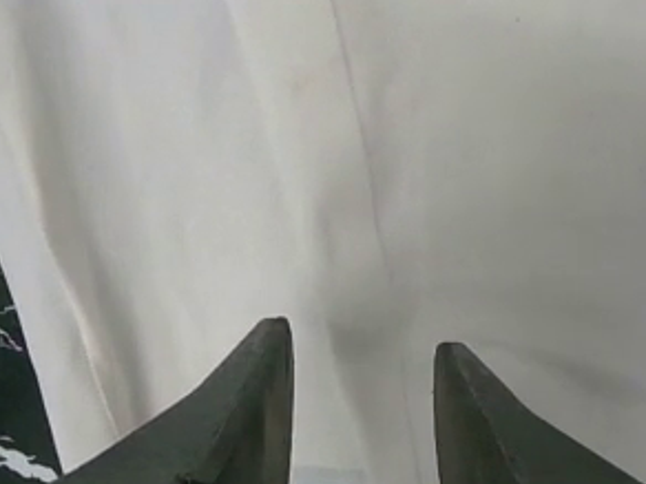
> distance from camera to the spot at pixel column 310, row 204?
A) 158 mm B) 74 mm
A
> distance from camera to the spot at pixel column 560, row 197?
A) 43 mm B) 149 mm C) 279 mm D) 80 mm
B
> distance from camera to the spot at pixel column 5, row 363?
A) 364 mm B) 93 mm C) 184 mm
C
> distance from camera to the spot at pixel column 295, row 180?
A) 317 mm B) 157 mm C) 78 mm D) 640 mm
B
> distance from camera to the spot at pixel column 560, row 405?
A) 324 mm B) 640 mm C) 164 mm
C
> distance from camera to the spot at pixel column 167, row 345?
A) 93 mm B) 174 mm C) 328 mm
B
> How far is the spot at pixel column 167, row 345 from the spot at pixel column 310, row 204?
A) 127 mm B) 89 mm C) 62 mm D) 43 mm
D
